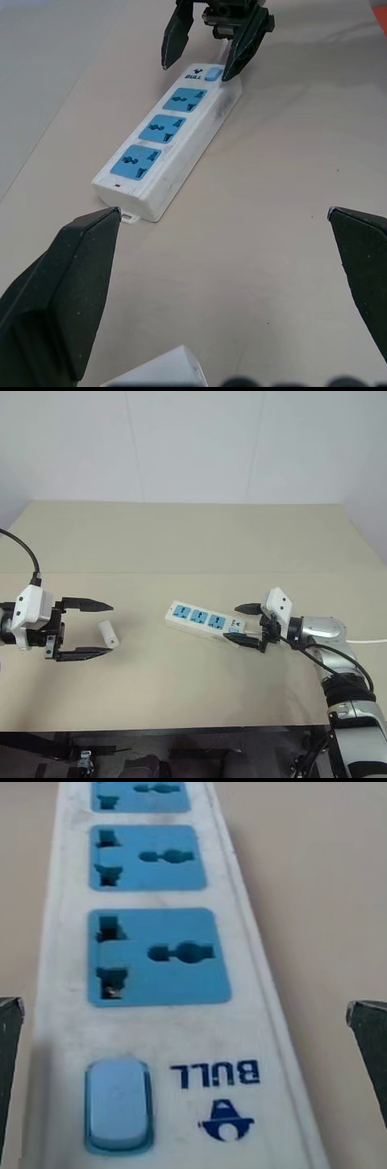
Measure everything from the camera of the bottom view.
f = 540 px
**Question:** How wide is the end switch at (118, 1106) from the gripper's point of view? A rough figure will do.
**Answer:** 1 cm

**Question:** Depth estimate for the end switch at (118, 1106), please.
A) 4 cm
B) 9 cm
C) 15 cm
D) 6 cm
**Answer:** B) 9 cm

